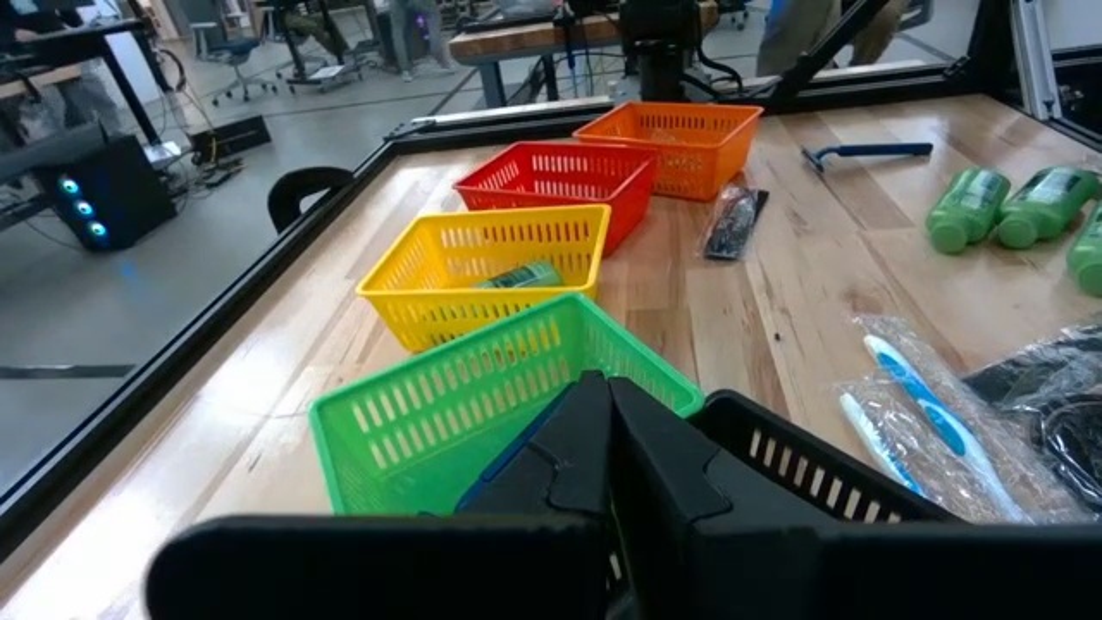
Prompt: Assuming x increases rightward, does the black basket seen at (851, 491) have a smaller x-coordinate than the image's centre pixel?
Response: No

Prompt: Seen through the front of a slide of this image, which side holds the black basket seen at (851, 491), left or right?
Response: Right

